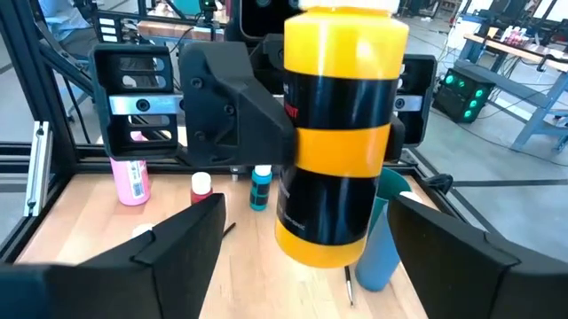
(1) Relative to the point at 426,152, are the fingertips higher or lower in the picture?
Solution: In the picture, the fingertips appear lower than the point at 426,152.
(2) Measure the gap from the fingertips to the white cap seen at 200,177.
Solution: Distance is 34.2cm.
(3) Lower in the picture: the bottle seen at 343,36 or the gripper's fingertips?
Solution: In the picture, the gripper's fingertips appear lower than the bottle seen at 343,36.
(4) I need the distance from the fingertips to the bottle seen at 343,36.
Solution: I estimate 6.2cm.
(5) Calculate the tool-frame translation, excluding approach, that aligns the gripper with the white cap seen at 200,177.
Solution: It's 13.3cm left and 12.2cm down in the gripper's frame.
